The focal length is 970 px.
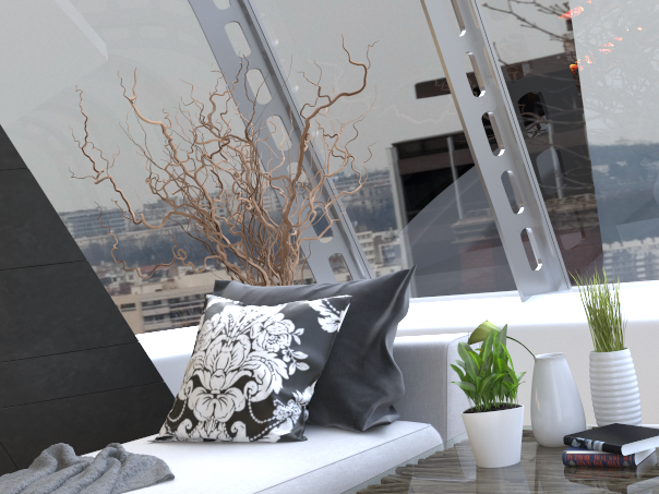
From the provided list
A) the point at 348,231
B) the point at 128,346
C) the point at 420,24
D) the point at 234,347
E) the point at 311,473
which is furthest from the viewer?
the point at 348,231

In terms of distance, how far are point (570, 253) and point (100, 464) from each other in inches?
105

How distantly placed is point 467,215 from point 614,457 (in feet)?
9.00

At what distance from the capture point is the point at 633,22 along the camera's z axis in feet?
13.1

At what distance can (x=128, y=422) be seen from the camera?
174 inches

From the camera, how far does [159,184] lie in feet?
17.9

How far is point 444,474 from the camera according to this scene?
256cm

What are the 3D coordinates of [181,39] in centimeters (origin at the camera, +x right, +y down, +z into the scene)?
(-85, -119, 555)

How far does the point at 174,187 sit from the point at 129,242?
40cm

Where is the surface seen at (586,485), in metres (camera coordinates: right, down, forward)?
(0.60, 0.56, 2.26)

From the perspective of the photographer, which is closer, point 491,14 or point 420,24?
point 491,14

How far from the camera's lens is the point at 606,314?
106 inches

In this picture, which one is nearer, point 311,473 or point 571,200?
point 311,473

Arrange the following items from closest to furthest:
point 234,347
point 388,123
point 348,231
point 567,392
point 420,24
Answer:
point 567,392 < point 234,347 < point 420,24 < point 388,123 < point 348,231

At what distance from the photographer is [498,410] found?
2573mm

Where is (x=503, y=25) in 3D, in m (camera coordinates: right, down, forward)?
(0.81, -1.03, 4.44)

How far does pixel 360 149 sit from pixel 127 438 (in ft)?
6.75

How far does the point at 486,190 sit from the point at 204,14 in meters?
2.11

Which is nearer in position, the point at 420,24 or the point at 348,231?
the point at 420,24

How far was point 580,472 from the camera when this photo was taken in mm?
2392

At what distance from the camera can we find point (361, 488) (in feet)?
8.31

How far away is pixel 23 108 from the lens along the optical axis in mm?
5227

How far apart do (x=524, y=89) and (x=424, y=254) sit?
1.25 metres
